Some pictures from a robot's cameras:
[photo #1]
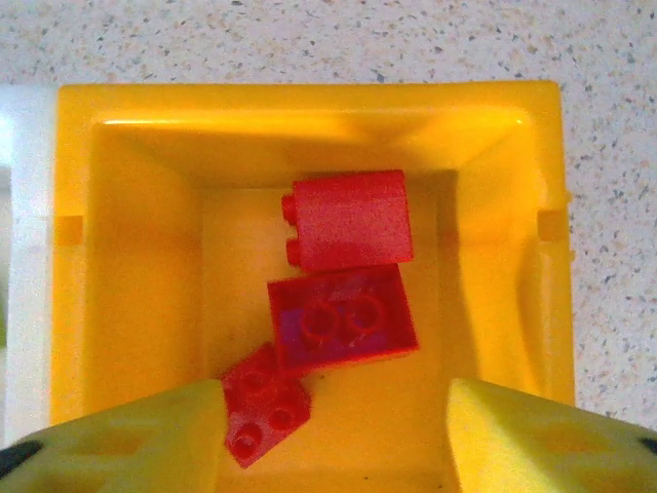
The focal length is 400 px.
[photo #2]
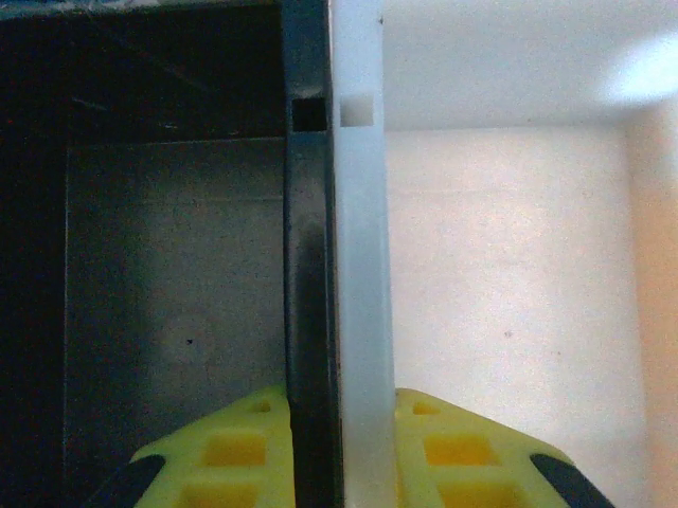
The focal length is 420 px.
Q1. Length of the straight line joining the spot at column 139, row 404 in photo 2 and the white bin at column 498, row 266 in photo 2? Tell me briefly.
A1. Estimated: 14.5 cm.

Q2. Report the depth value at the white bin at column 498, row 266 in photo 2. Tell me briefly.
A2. Roughly 15.5 cm.

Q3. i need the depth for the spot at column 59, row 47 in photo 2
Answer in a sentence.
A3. It's 9.7 cm away.

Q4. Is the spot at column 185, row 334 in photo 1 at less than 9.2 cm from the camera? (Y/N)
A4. N

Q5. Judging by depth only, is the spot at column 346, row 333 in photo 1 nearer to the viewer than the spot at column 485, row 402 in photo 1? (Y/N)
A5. N

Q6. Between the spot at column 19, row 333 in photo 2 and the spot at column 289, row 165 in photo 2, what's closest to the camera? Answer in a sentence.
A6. It's the spot at column 289, row 165 in photo 2.

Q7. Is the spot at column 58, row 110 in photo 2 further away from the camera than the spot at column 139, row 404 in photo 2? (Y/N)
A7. N

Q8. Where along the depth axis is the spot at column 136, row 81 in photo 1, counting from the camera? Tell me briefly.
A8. Maybe 17.4 cm.

